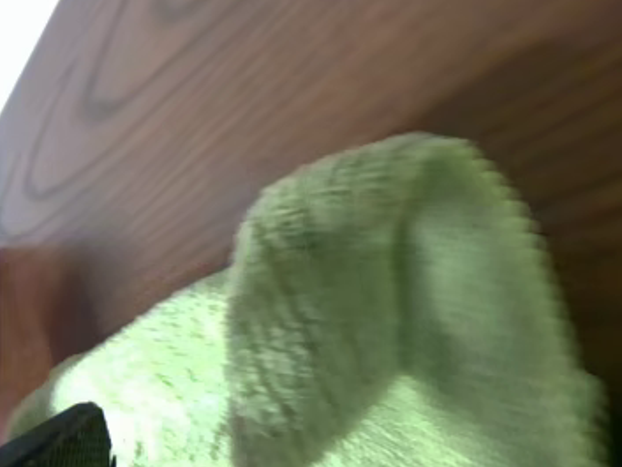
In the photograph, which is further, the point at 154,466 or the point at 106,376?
the point at 106,376

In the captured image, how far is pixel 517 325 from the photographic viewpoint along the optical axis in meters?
0.091

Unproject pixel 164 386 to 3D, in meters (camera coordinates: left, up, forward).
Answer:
(0.046, -0.049, 0.185)

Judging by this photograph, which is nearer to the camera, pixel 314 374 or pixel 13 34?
pixel 314 374

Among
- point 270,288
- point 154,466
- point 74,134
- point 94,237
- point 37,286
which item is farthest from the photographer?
point 37,286

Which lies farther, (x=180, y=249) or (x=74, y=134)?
(x=74, y=134)

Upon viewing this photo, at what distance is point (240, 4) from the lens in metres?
0.202

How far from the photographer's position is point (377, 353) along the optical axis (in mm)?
103

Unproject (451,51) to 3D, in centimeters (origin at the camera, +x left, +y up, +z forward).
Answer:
(-3.2, 4.1, 12.7)

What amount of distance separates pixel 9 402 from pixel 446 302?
38.5cm

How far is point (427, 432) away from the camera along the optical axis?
108mm

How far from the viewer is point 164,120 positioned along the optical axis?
24.2 centimetres

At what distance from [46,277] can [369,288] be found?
0.307 meters

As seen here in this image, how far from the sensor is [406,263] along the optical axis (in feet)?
0.336

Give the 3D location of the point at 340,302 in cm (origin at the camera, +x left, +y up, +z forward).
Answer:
(-0.5, -1.2, 9.8)

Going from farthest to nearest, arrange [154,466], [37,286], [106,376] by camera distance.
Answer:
[37,286], [106,376], [154,466]

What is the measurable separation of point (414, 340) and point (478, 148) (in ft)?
0.143

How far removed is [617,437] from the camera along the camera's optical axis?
0.088 m

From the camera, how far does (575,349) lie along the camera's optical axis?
99 mm

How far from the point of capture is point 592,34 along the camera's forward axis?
0.101 m

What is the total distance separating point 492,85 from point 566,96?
1.8 cm

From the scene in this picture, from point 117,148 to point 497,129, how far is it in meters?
0.213
